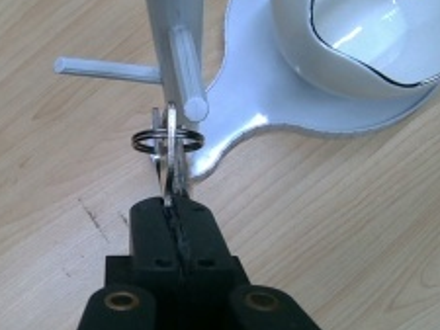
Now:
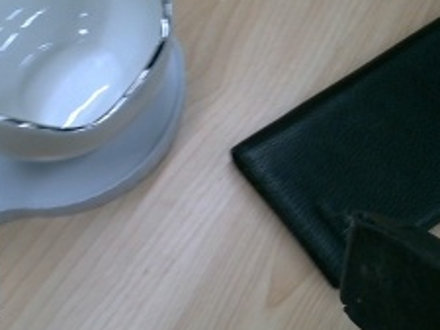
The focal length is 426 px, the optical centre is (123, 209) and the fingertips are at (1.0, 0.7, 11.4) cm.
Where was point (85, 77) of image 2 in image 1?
[374, 24]
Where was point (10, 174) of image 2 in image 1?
[289, 92]
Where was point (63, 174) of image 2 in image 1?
[331, 106]
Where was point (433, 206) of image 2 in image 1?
out of view
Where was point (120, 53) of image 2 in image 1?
[408, 13]
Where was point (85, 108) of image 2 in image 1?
[373, 60]
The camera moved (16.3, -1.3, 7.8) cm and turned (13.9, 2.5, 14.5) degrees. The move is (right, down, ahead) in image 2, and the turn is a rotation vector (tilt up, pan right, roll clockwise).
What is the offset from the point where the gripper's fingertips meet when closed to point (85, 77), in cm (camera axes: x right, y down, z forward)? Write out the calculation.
In image 1: (374, 24)
Lens distortion: small
Corrected for the turn = (374, 24) rotated by (-13.9, -2.5, -14.5) degrees = (294, 91)
Parallax in x = 294 − 85 = 209 px
Pixels from centre = 294 − 123 = 171 px
Depth = (focal length × move right − pixels from centre × move ahead) ÷ parallax = (426 × 16.3 − 171 × 7.8) ÷ 209 = (6943.8 − 1333.8) ÷ 209 = 5610 ÷ 209 = 26.8 cm
Right of the camera = (x − centre x) × depth ÷ focal length = (85 − 123) × 26.8 ÷ 426 = -2.4 cm
Down from the camera = (y − centre y) × depth ÷ focal length = (77 − 209) × 26.8 ÷ 426 = -8.3 cm
From the fingertips = (right, down, depth) − fingertips = (-2.4, -8.3, 26.8) − (1.0, 0.7, 11.4) = (-3.4, -9.0, 15.4) cm
Between the fingers? no
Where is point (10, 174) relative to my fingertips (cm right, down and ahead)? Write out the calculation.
In image 1: (289, 92)
Lens distortion: small
Corrected for the turn = (289, 92) rotated by (-13.9, -2.5, -14.5) degrees = (241, 165)
Parallax in x = 241 − 10 = 231 px
Pixels from centre = 241 − 123 = 118 px
Depth = (focal length × move right − pixels from centre × move ahead) ÷ parallax = (426 × 16.3 − 118 × 7.8) ÷ 231 = (6943.8 − 920.4) ÷ 231 = 6023.4 ÷ 231 = 26.1 cm
Right of the camera = (x − centre x) × depth ÷ focal length = (10 − 123) × 26.1 ÷ 426 = -6.9 cm
Down from the camera = (y − centre y) × depth ÷ focal length = (174 − 209) × 26.1 ÷ 426 = -2.1 cm
From the fingertips = (right, down, depth) − fingertips = (-6.9, -2.1, 26.1) − (1.0, 0.7, 11.4) = (-7.9, -2.8, 14.7) cm
Between the fingers? no
